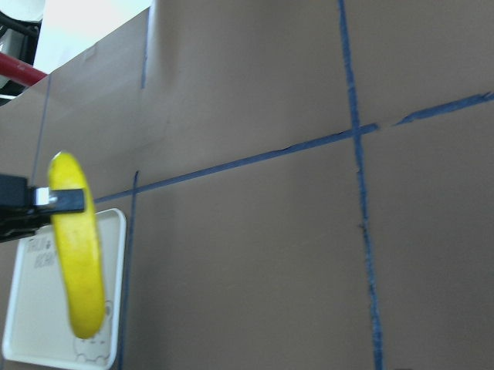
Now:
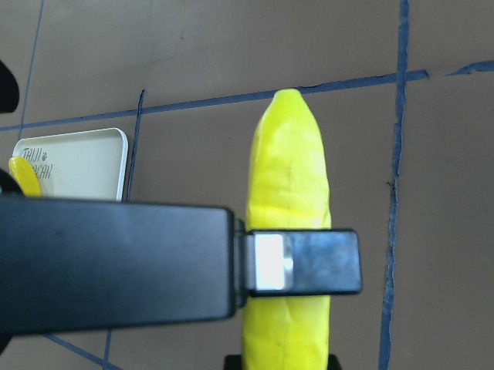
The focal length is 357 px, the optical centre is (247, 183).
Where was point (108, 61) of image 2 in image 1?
[105, 149]
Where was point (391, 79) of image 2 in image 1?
[348, 135]
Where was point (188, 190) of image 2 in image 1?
[183, 257]
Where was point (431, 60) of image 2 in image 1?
[378, 115]
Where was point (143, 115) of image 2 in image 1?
[138, 193]
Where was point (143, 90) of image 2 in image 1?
[138, 171]
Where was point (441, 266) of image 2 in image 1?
[420, 297]
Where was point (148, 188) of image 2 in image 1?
[146, 261]
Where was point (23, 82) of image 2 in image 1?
[29, 177]
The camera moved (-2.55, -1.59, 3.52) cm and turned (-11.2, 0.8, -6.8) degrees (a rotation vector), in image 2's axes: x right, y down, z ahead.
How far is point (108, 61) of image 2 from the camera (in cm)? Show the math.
Match in image 1: (105, 149)
Lens distortion: small
Without the rotation = (105, 149) rotated by (11.2, -0.8, 6.8) degrees = (102, 58)
Shift in x = 102 - 108 = -6 px, too small to triangulate
Depth ≈ 65.1 cm
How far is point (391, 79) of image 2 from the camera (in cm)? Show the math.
Match in image 1: (348, 135)
Lens distortion: small
Without the rotation = (348, 135) rotated by (11.2, -0.8, 6.8) degrees = (356, 74)
Shift in x = 356 - 391 = -35 px
Pixels from centre = 356 - 247 = 109 px
Depth = (focal length · move right - pixels from centre · move ahead) / shift = (357 · (-2.55) - 109 · 3.52) / (-35) = (-910.35 - 383.68) / (-35) = -1294.03 / (-35) = 37.0 cm
